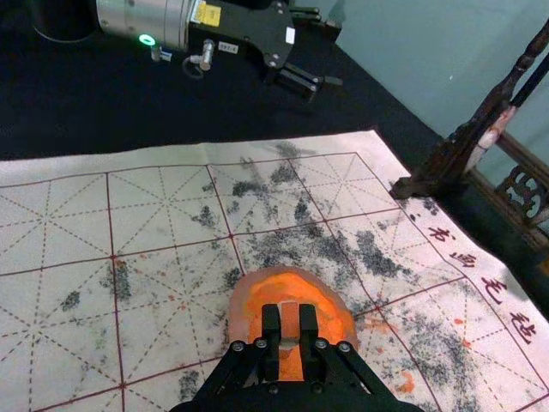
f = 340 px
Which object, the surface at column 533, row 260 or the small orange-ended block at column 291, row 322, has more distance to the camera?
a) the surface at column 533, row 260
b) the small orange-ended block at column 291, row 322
a
